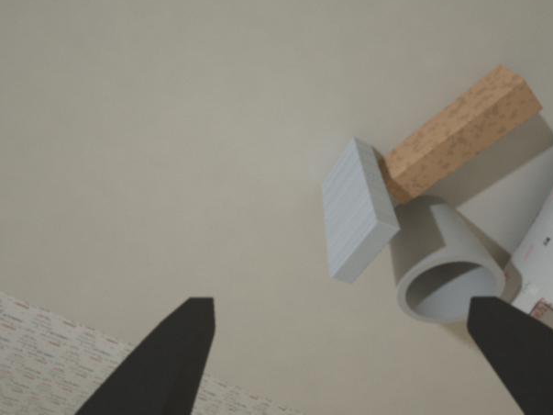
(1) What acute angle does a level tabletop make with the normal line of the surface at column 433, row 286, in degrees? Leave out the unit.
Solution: 6
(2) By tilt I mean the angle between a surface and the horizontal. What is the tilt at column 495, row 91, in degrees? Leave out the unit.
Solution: 90
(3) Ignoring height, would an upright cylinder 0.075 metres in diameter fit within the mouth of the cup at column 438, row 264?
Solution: no
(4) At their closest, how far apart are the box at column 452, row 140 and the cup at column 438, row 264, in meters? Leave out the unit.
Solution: 0.012
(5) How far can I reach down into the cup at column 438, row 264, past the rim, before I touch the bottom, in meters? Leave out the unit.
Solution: 0.051
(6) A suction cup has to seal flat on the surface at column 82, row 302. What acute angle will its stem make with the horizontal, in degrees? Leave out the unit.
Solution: 90
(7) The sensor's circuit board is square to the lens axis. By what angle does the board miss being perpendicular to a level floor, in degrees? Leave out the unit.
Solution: 52
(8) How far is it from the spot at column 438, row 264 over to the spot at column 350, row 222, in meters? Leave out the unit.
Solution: 0.093
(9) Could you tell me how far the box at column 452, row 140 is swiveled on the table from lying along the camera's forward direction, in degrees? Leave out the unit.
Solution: 38
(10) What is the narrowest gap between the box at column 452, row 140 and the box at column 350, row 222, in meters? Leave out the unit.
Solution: 0.008
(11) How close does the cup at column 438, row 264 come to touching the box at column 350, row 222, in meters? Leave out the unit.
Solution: 0.031
